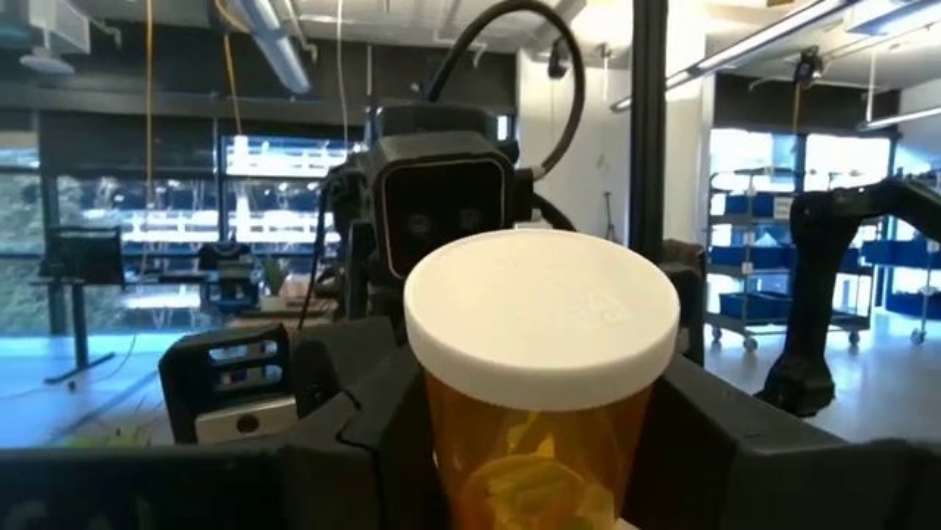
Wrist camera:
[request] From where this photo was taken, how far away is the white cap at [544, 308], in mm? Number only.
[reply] 73
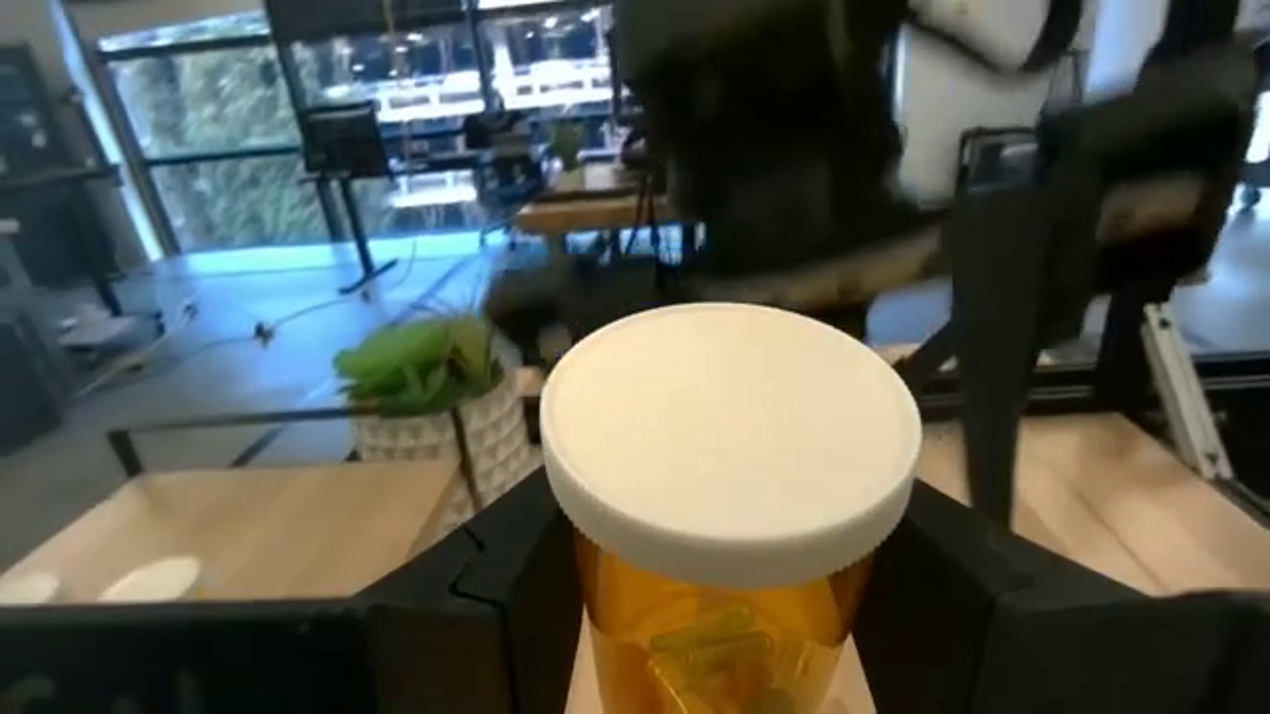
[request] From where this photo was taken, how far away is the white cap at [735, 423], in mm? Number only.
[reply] 72
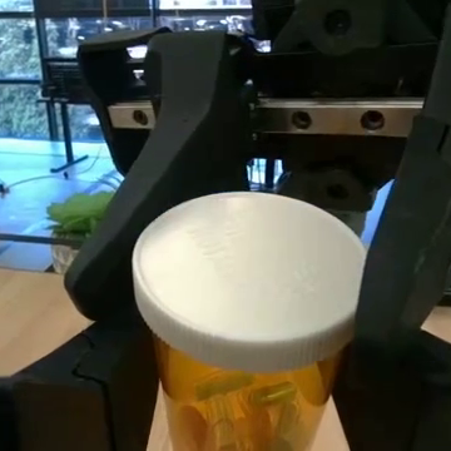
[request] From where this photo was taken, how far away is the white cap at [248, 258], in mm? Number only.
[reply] 78
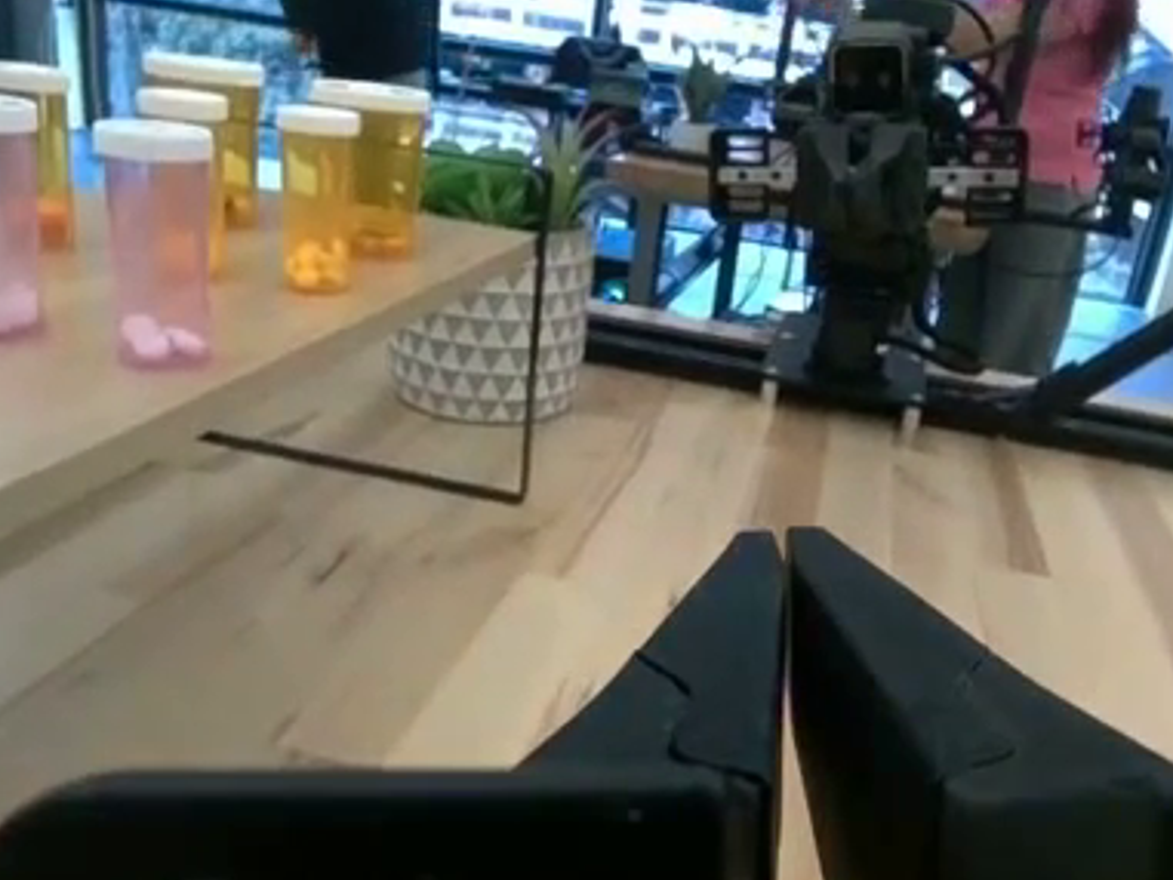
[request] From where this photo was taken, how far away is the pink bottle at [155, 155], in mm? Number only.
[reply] 238
